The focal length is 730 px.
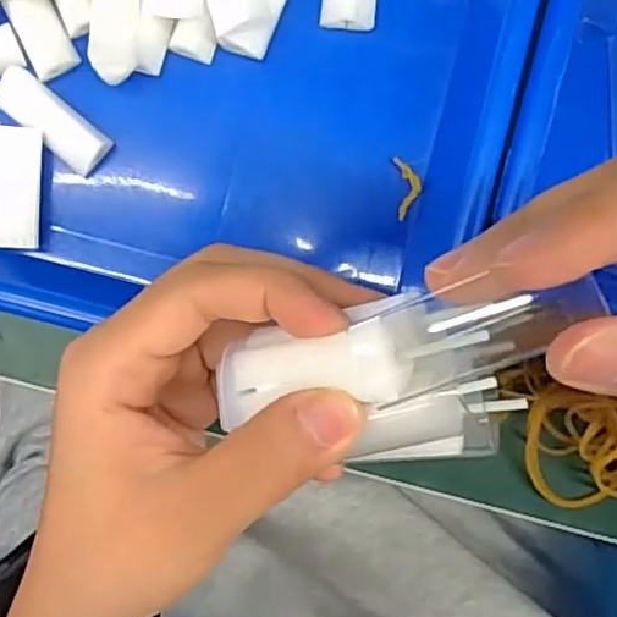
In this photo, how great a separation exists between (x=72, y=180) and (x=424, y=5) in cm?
15.7

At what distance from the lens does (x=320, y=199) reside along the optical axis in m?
0.29

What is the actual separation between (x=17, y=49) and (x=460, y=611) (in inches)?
11.89

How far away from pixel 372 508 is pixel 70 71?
25.8 centimetres

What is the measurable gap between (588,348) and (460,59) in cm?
17.7

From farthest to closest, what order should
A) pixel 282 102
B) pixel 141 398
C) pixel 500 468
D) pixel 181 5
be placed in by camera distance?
pixel 500 468 > pixel 282 102 > pixel 181 5 > pixel 141 398

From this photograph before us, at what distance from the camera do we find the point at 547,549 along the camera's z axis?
1.481ft

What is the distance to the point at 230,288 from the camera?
0.18m

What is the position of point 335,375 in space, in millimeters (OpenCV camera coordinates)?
(6, 16, 178)

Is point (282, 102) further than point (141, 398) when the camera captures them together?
Yes

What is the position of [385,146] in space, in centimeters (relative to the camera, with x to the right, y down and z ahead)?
(3.0, -6.5, 29.3)

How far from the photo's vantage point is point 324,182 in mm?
293

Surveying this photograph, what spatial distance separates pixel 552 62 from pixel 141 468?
20.8 centimetres

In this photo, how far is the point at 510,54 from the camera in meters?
0.28

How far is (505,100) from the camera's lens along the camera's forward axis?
0.28 m

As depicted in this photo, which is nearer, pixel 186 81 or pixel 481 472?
pixel 186 81

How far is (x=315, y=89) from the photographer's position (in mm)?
289

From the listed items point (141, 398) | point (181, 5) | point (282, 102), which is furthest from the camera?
point (282, 102)

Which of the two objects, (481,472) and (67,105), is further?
(481,472)

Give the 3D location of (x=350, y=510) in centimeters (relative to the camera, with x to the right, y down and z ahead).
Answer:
(2.0, 10.3, 39.4)

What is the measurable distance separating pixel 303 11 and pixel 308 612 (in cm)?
25.4

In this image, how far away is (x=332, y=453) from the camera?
0.18 meters

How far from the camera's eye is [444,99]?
0.973 ft
